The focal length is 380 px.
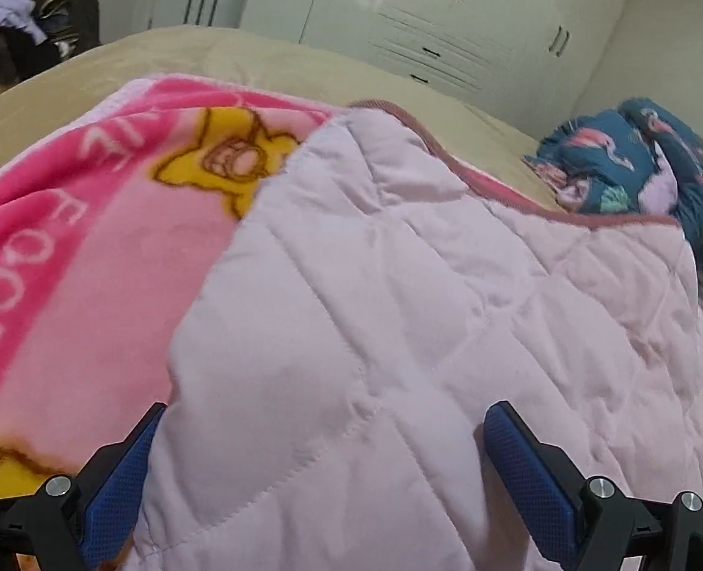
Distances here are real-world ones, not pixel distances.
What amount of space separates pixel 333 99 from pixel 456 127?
412 mm

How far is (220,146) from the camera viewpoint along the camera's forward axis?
0.345 m

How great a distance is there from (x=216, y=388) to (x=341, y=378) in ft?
0.128

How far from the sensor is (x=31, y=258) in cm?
17.4

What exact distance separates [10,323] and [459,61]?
8.568 feet

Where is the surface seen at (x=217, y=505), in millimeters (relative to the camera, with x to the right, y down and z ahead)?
(-37, 62, 89)

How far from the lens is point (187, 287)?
21.1 centimetres

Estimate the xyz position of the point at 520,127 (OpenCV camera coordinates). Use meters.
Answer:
(1.245, -1.162, 2.399)

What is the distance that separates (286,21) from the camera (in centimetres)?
185.7

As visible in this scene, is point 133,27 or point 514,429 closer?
point 514,429

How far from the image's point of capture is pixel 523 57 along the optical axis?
6.652 feet

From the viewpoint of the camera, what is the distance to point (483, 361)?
0.457 feet

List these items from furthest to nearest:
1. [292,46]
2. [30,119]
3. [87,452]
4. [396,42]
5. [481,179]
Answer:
1. [396,42]
2. [292,46]
3. [481,179]
4. [30,119]
5. [87,452]

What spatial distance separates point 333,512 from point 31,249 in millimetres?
237

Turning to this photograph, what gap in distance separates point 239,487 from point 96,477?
0.042 metres

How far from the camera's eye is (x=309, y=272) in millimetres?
136

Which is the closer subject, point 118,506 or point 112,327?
point 118,506

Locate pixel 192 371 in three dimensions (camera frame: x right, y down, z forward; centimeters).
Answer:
(-4.8, 2.6, 10.6)

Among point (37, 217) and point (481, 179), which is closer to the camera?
point (37, 217)

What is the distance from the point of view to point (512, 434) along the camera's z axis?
0.097 m

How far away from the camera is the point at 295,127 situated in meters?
0.415

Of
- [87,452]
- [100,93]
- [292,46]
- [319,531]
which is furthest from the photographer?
[292,46]

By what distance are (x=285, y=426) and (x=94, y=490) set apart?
0.190ft
